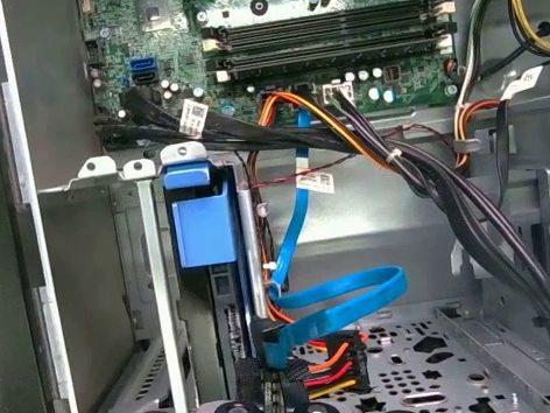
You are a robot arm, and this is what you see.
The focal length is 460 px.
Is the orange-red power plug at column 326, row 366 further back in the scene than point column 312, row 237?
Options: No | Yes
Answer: No
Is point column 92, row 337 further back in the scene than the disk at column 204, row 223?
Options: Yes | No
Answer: Yes
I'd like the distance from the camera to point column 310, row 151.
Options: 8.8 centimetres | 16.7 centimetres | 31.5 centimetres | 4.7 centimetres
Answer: 31.5 centimetres
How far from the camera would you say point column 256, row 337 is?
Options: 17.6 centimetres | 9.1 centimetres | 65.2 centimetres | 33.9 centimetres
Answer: 17.6 centimetres
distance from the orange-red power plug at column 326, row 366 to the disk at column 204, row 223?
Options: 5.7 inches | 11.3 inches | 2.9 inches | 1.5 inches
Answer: 2.9 inches
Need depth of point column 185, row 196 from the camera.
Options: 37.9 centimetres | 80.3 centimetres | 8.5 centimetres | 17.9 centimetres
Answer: 17.9 centimetres
